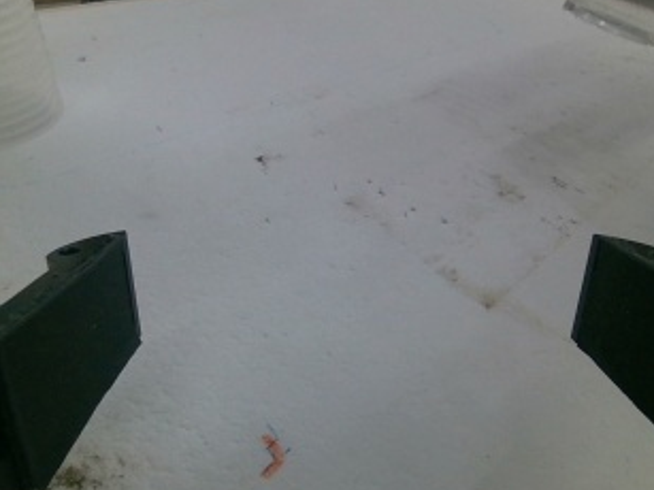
How far is the point at (124, 175) from me, looking through this camera?
A) 20 cm B) 38 cm
Answer: A
I want to know how far the point at (107, 54) is from the camera.
A) 29 cm B) 53 cm
Answer: A
Tell me the distance between the camera and the foam sheet at (341, 203).
A) 10 cm B) 5 cm C) 20 cm
Answer: C
For the log: distance between the foam sheet at (341, 203) and the point at (107, 54)?
A) 34 cm B) 20 cm
Answer: B
